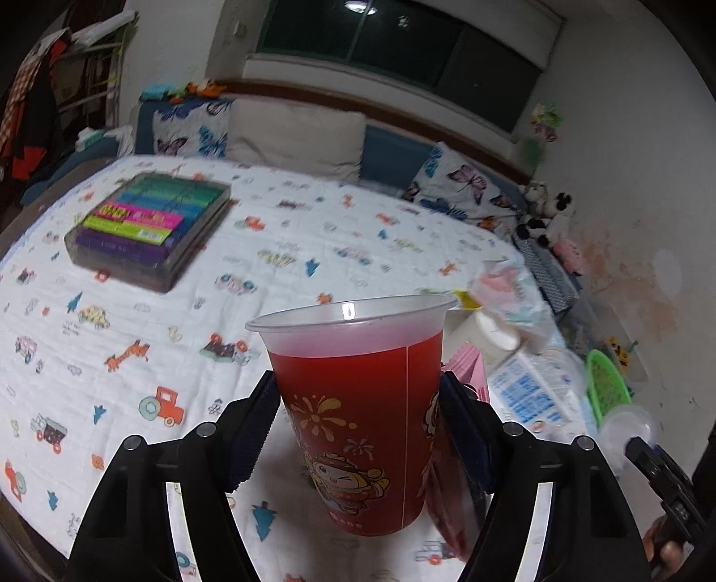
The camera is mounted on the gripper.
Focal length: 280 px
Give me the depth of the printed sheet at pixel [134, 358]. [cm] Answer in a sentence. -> The camera is 18.7 centimeters from the printed sheet at pixel [134, 358].
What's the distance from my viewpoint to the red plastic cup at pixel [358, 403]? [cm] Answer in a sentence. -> It's roughly 8.5 centimeters from the lens.
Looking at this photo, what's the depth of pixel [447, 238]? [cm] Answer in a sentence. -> It's about 52.4 centimeters away.
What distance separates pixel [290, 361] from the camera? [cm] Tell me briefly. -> Estimated at 8.8 centimeters.
